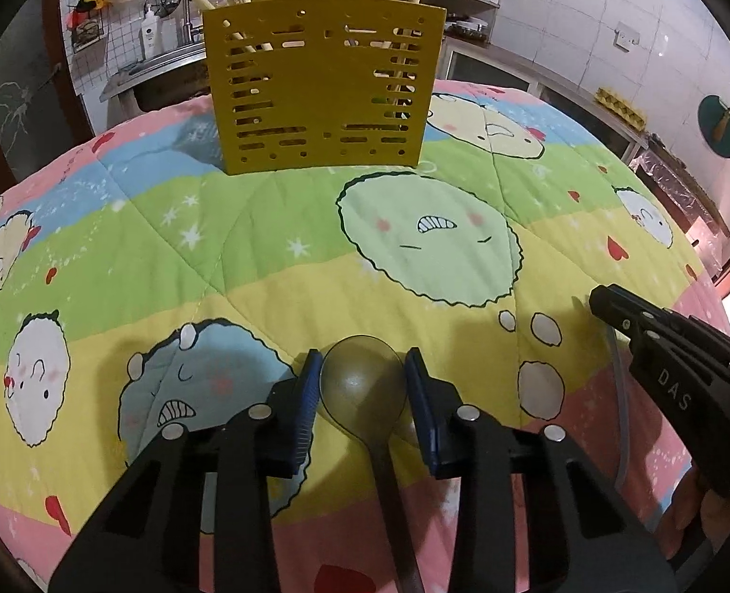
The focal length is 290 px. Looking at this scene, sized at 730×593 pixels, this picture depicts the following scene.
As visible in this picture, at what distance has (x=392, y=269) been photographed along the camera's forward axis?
0.497 feet

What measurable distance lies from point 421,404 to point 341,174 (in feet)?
0.534

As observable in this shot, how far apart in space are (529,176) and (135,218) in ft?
1.051

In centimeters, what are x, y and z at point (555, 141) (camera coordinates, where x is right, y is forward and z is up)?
(24.0, 27.5, 19.2)

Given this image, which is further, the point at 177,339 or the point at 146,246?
the point at 146,246

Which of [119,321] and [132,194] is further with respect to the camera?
[132,194]

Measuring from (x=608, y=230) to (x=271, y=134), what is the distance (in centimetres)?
28.5

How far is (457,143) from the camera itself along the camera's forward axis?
23.4cm

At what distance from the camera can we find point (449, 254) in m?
0.162

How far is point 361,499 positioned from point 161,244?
0.174 meters

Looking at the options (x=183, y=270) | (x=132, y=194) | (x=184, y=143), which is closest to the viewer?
(x=183, y=270)

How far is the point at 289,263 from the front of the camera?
14.7 cm

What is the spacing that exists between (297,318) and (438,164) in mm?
168

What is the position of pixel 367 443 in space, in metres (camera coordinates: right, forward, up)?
(0.001, 0.105, -0.057)

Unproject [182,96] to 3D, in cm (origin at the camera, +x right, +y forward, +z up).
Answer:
(-61.7, 67.6, 66.6)

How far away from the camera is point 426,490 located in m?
0.097

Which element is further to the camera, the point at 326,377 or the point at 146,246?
the point at 146,246

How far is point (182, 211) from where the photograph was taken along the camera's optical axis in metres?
0.163

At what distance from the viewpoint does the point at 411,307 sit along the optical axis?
14.1cm

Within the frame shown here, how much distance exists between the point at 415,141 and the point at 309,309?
15.1 cm

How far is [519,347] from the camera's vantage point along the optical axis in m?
0.136

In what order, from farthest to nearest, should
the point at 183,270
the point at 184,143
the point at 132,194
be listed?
the point at 184,143 → the point at 132,194 → the point at 183,270

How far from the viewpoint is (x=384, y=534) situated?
8.6 cm
